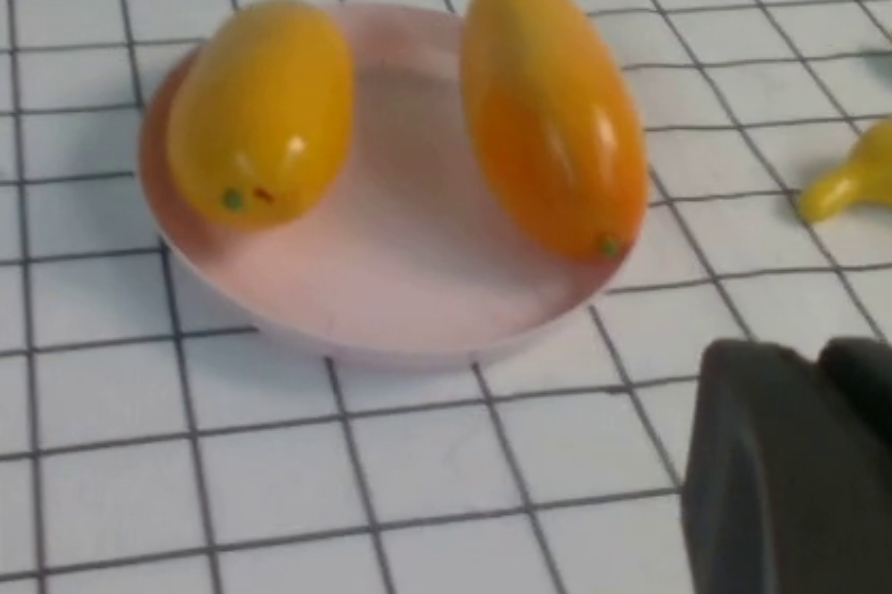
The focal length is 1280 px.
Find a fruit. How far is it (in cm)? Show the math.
Pixel: (557, 134)
Edges: (473, 145), (625, 85)
Apparent size = sqrt((625 - 473)**2 + (145 - 85)**2) = 163 px
Actual size ~ 5.6 cm
Distance from the camera = focal length * actual size / apparent size = 1280 * 5.6 / 163 = 44.0 cm
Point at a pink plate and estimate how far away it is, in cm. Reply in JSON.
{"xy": [406, 272], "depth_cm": 44.8}
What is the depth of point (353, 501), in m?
0.382
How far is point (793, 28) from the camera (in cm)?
56.3
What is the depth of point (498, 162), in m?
0.445
